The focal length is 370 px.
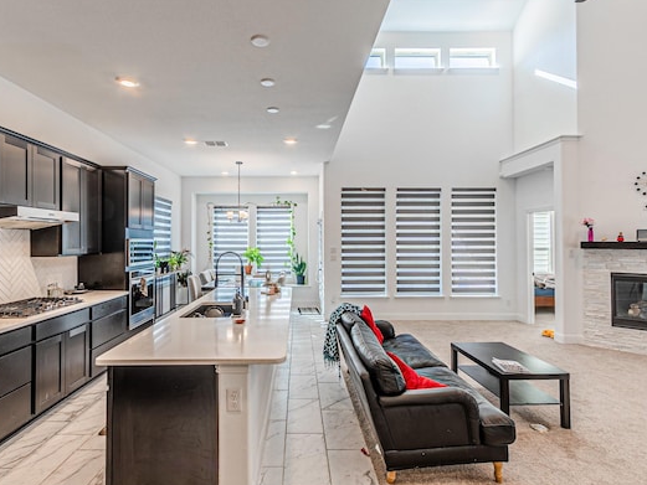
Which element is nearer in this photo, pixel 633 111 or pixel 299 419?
pixel 299 419

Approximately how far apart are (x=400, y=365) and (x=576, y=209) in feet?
15.5

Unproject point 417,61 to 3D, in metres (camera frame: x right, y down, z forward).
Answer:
(1.84, -3.57, 7.41)

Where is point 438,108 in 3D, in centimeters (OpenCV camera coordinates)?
(221, -258, 728)

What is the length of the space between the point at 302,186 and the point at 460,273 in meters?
3.81

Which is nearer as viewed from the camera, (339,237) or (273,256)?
(339,237)

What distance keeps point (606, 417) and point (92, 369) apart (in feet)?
16.0

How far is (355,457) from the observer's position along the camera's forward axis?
2.62 metres

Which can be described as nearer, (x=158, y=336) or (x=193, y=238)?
(x=158, y=336)

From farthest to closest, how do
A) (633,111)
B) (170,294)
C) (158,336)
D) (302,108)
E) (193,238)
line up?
(193,238), (170,294), (633,111), (302,108), (158,336)

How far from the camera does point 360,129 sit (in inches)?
282

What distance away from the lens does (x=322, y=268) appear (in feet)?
24.2

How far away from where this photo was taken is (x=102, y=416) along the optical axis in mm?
3068

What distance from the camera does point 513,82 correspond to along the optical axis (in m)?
7.33

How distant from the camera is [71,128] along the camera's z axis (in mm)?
4153

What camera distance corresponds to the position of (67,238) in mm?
3665

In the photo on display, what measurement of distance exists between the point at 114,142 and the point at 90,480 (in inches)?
175

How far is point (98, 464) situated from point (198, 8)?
311 centimetres

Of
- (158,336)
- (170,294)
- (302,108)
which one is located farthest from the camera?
(170,294)

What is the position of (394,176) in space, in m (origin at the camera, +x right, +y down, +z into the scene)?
(1.35, -1.27, 7.22)

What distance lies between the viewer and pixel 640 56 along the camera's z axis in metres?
5.44

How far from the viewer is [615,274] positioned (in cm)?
558

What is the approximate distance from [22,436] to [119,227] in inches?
94.7
